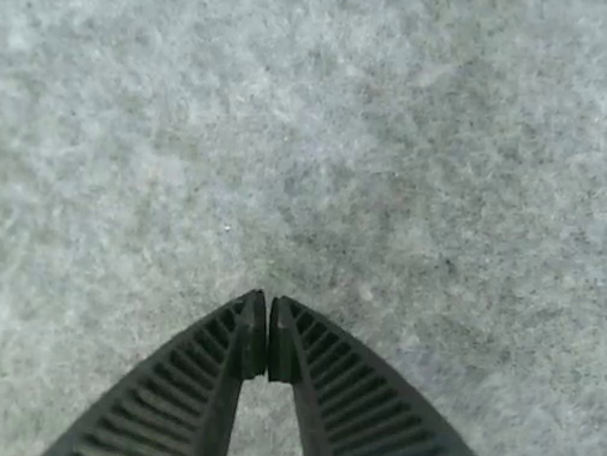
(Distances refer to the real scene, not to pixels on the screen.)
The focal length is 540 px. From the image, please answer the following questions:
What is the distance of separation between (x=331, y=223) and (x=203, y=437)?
2.75 inches

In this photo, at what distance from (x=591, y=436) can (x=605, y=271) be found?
0.05m

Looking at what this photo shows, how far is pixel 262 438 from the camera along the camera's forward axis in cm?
14.1

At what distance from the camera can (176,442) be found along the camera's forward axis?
8.3 cm

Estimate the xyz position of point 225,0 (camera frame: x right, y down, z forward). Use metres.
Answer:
(-0.019, -0.057, 0.136)

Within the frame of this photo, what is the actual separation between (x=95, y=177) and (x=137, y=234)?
0.02 m

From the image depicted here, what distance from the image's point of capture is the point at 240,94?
0.14 m

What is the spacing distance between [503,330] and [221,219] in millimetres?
82

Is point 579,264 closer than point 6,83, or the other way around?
point 6,83

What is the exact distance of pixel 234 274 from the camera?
139mm

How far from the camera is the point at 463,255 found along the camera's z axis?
0.15 meters

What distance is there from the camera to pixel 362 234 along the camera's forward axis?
5.60 inches

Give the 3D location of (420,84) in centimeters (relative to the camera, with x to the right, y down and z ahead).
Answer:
(3.1, -3.8, 14.2)

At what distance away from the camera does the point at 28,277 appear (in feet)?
0.44

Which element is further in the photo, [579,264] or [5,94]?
[579,264]

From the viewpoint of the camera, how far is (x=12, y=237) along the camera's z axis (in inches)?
5.21

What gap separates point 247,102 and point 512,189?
75 mm

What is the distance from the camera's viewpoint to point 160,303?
137mm

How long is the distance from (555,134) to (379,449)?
105 mm

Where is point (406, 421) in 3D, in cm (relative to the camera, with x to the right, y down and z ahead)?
(1.7, 3.1, 8.8)
